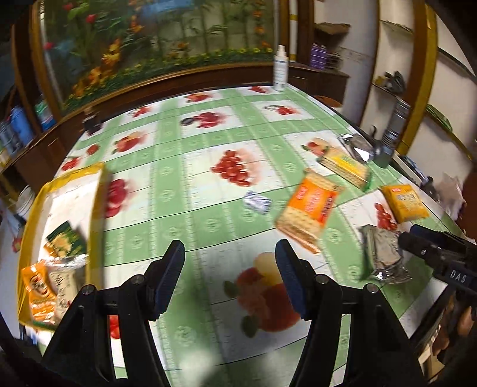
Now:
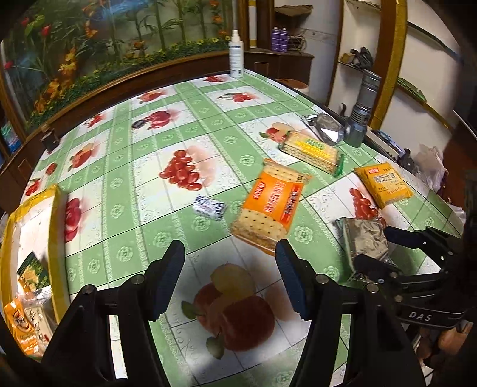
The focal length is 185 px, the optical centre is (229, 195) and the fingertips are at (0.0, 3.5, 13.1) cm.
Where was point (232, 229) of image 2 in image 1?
[277, 223]
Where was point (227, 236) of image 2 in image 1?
[270, 229]
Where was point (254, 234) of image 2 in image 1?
[296, 228]
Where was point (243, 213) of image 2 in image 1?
[287, 210]
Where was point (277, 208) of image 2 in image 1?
[316, 209]
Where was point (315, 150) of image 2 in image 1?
[349, 166]
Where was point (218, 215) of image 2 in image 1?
[265, 209]
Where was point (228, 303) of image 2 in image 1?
[267, 286]
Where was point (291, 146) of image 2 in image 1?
[328, 159]
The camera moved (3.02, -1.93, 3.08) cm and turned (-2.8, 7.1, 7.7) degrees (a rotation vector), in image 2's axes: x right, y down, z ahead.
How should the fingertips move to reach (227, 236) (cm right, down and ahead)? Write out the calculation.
In image 1: (270, 229)
Lens distortion: too large to triangulate
Depth ≈ 19.5 cm
Right of the camera ≈ -0.3 cm
Down from the camera ≈ 4.5 cm
Offset = (right, down, depth) - fingertips = (-0.3, 4.5, 19.5) - (0.0, 3.5, 13.1) = (-0.3, 1.0, 6.4) cm
Between the fingers? no
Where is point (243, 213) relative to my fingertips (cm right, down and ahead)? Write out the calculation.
In image 1: (287, 210)
Lens distortion: too large to triangulate
Depth ≈ 19.1 cm
Right of the camera = (x - centre x) * depth / focal length = (243 - 229) * 19.1 / 185 = 1.4 cm
Down from the camera = (y - centre y) * depth / focal length = (213 - 195) * 19.1 / 185 = 1.9 cm
Offset = (right, down, depth) - fingertips = (1.4, 1.9, 19.1) - (0.0, 3.5, 13.1) = (1.4, -1.6, 6.0) cm
Between the fingers? no
